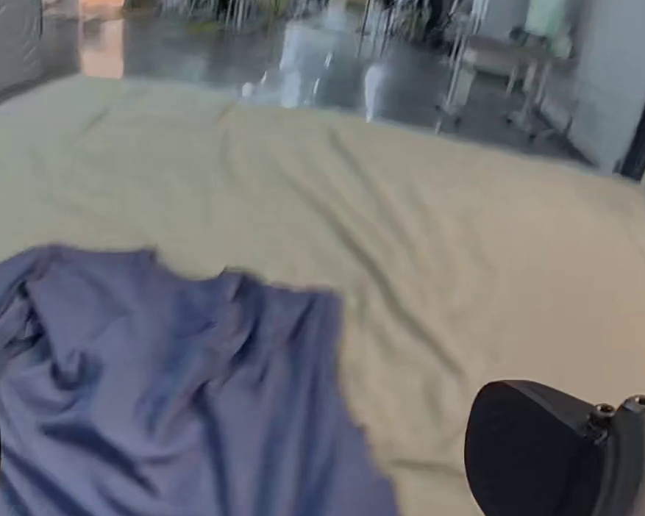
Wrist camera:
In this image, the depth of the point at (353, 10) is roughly 668.5 centimetres.
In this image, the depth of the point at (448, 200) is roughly 81.9 centimetres.
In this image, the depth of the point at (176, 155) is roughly 73.3 centimetres.
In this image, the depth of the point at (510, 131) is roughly 334.5 centimetres.
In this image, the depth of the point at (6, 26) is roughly 166.6 centimetres.
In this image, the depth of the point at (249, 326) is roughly 44.5 centimetres.
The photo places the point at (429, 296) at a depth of 56.2 centimetres.
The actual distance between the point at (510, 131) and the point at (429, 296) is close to 335.1 centimetres.
